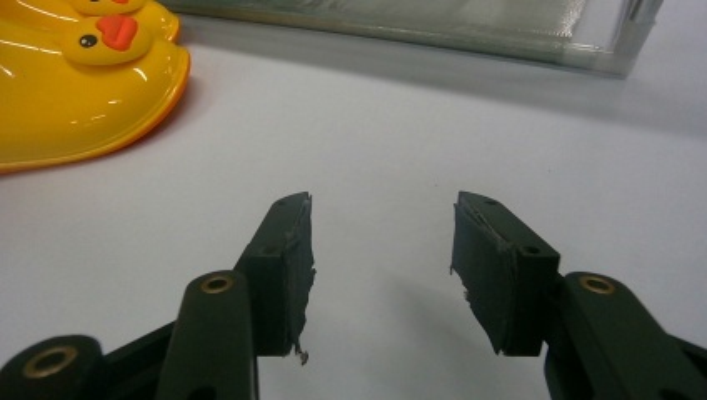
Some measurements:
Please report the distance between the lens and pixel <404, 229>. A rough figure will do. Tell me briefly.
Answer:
I'd say 150 mm.
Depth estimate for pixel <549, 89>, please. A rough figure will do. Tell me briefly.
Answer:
192 mm or so.
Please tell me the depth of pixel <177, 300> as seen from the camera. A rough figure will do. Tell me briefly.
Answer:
Estimated at 144 mm.
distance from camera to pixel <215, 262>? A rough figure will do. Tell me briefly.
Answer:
153 mm.
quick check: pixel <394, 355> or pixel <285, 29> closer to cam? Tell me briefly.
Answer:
Pixel <394, 355>, by the look of it.
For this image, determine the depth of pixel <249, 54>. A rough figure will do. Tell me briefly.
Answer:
It's about 264 mm away.
